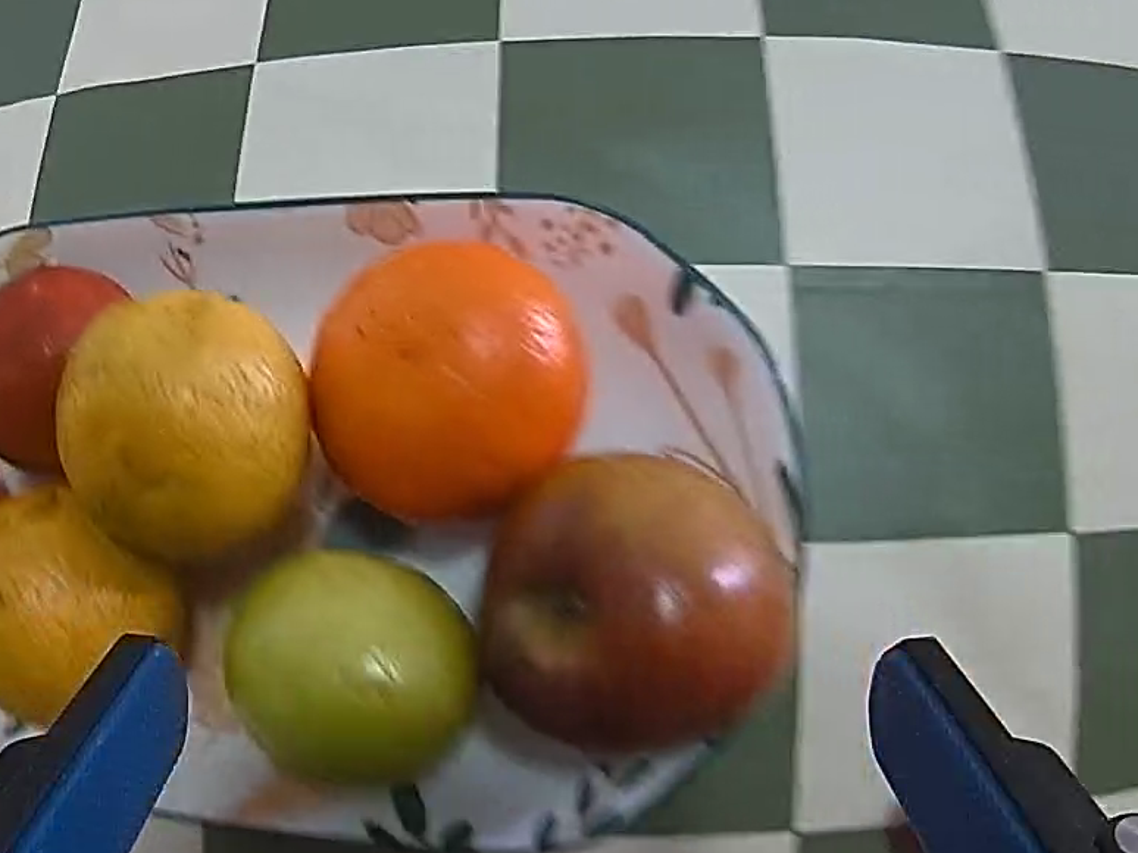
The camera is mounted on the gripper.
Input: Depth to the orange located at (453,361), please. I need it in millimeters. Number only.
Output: 185
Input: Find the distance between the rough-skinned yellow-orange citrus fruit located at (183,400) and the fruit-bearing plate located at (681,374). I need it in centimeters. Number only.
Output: 11.6
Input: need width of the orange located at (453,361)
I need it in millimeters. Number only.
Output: 60
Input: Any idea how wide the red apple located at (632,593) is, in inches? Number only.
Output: 2.4
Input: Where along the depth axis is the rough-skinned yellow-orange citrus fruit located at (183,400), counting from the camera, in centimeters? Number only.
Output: 16.9
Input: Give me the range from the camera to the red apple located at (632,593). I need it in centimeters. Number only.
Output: 15.9
